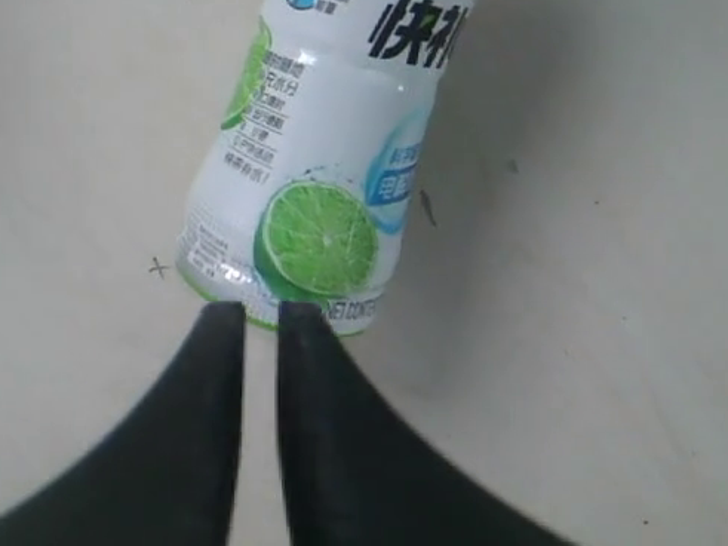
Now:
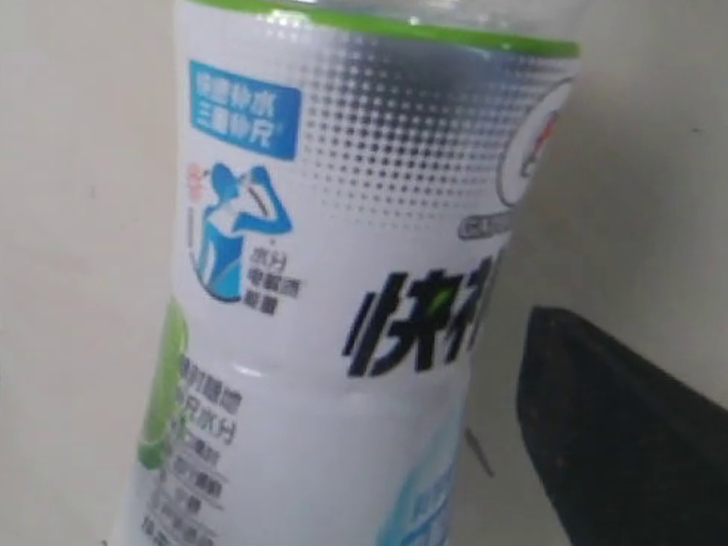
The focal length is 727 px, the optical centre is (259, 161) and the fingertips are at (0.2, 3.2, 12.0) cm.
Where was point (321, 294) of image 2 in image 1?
[362, 1]
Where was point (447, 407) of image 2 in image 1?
[420, 99]
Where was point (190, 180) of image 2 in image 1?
out of view
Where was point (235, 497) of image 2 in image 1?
[291, 126]
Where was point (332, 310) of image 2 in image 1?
[367, 11]
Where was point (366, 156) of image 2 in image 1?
out of view
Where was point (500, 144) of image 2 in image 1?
out of view
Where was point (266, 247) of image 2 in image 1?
out of view
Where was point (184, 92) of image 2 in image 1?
out of view
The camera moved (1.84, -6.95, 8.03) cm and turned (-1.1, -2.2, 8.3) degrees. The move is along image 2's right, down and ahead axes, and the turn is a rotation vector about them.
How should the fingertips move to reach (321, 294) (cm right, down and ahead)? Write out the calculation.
Match in image 1: (362, 1)
Lens distortion: small
Without the rotation = (362, 1) rotated by (1.1, 2.2, -8.3) degrees = (366, -30)
Parallax in y = -30 - 294 = -324 px
Pixels from centre = -30 - 161 = -191 px
Depth = (focal length * move down - pixels from centre * move ahead) / parallax = (727 * (-6.95) - (-191) * 8.03) / (-324) = (-5052.65 - (-1533.73)) / (-324) = -3518.92 / (-324) = 10.9 cm
Right of the camera = (x - centre x) * depth / focal length = (321 - 259) * 10.9 / 727 = 0.9 cm
Down from the camera = (y - centre y) * depth / focal length = (294 - 161) * 10.9 / 727 = 2.0 cm
From the fingertips = (right, down, depth) - fingertips = (0.9, 2.0, 10.9) - (0.2, 3.2, 12.0) = (0.7, -1.2, -1.1) cm
Would the fingertips close on that exact spot? maybe
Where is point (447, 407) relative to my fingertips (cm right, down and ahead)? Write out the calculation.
Match in image 1: (420, 99)
Lens distortion: small
Without the rotation = (420, 99) rotated by (1.1, 2.2, -8.3) degrees = (438, 59)
Parallax in y = 59 - 407 = -348 px
Pixels from centre = 59 - 161 = -102 px
Depth = (focal length * move down - pixels from centre * move ahead) / parallax = (727 * (-6.95) - (-102) * 8.03) / (-348) = (-5052.65 - (-819.06)) / (-348) = -4233.59 / (-348) = 12.2 cm
Right of the camera = (x - centre x) * depth / focal length = (447 - 259) * 12.2 / 727 = 3.2 cm
Down from the camera = (y - centre y) * depth / focal length = (407 - 161) * 12.2 / 727 = 4.1 cm
From the fingertips = (right, down, depth) - fingertips = (3.2, 4.1, 12.2) - (0.2, 3.2, 12.0) = (3.0, 0.9, 0.2) cm
Would the fingertips close on that exact spot? maybe
